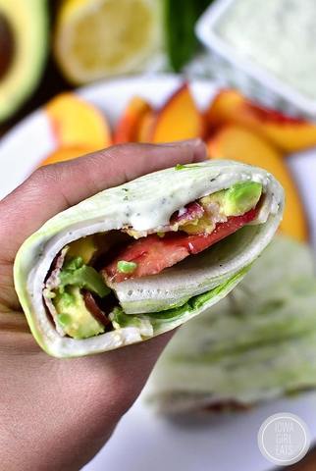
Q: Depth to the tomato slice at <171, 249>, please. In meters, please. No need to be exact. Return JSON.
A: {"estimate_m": 0.33}
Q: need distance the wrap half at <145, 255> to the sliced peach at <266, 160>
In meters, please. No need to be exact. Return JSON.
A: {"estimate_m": 0.20}
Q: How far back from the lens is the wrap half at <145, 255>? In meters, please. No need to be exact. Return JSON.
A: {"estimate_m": 0.33}
